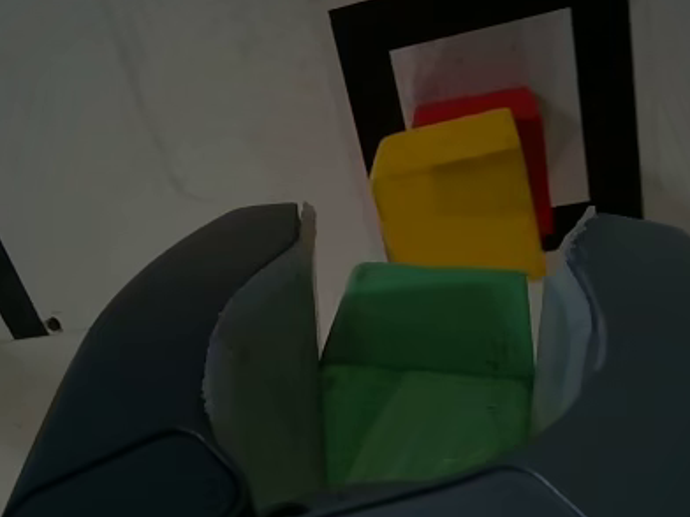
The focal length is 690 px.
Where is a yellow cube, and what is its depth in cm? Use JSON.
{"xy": [451, 196], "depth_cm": 18.4}
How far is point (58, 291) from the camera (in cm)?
31.8
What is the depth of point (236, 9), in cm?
24.7
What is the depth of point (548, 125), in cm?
24.7
